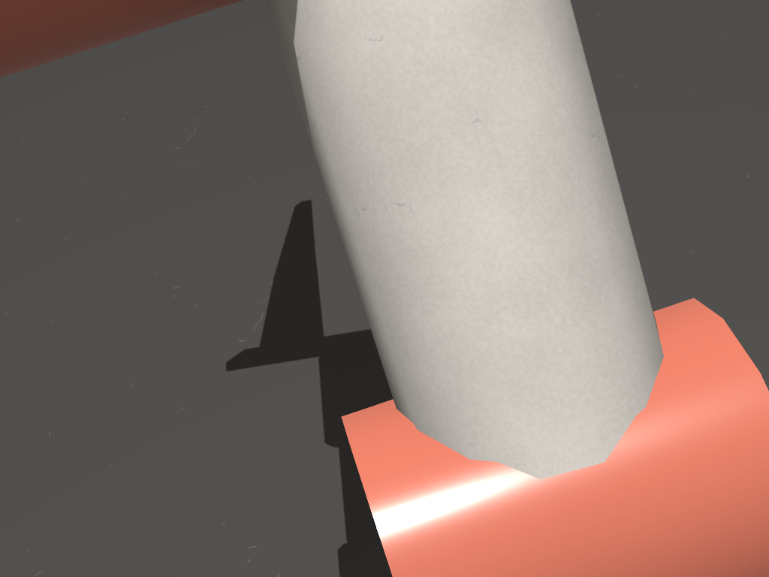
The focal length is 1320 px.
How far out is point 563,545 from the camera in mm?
233

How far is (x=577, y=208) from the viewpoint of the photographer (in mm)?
230

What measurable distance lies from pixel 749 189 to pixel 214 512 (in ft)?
0.960

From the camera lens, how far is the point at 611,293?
0.770 feet

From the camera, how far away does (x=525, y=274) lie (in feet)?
0.747

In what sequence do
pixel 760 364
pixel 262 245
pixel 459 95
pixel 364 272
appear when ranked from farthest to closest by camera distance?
1. pixel 262 245
2. pixel 760 364
3. pixel 364 272
4. pixel 459 95

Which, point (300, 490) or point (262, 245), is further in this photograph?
point (262, 245)

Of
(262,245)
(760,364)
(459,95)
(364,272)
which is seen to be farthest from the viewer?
(262,245)

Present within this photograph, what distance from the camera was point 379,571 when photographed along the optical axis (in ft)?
1.681

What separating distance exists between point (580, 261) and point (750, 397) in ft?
0.135

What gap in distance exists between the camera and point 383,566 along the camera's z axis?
0.514 m

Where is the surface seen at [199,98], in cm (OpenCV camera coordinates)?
(-11.1, -11.3, 79.1)

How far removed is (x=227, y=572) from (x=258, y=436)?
2.77 inches

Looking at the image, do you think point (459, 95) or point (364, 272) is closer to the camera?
point (459, 95)

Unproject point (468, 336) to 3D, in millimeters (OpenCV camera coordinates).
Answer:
(15, 8, 232)

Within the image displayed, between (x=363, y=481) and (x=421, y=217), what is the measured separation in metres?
0.051

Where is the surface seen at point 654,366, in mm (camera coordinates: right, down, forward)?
(50, 14, 245)

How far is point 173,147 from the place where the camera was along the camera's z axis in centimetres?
75.8

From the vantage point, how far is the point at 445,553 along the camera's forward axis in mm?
233

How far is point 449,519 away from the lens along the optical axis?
0.235 metres

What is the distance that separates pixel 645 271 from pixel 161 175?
0.933ft

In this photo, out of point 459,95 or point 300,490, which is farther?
point 300,490
